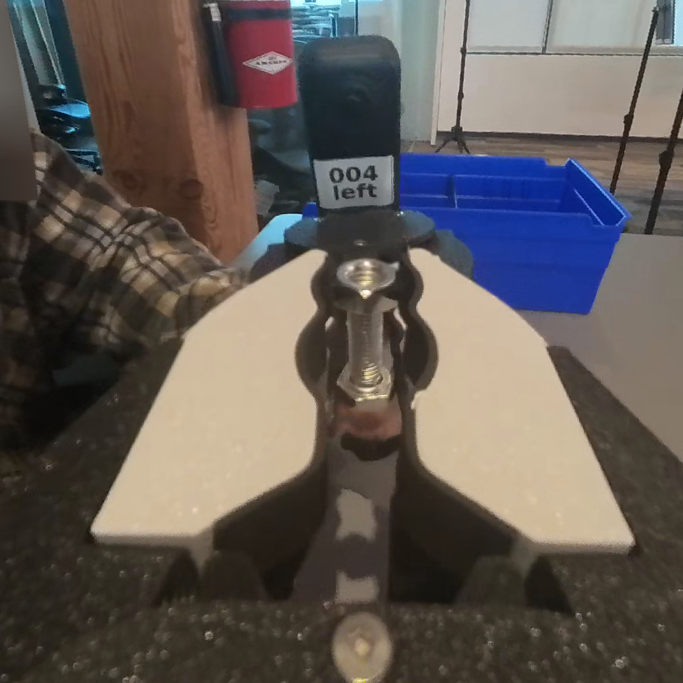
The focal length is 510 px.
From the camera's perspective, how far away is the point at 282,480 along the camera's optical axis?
0.072 meters

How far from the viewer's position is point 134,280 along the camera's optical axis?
402mm

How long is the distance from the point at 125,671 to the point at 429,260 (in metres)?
0.093

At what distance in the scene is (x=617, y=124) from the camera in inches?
174.42

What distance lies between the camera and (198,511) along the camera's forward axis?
69 millimetres

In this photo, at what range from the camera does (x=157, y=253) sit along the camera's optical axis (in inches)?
16.38

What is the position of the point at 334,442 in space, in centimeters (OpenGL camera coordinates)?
(-0.4, -6.5, -34.7)

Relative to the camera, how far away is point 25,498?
0.071m

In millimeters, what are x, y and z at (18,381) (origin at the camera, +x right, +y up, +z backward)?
(-237, -27, -396)

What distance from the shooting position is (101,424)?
0.265ft

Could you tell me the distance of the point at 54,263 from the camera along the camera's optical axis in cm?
40.3

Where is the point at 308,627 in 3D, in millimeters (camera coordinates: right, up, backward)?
(-3, -28, -54)

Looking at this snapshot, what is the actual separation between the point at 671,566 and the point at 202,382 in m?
0.070

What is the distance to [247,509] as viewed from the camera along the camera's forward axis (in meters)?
0.069
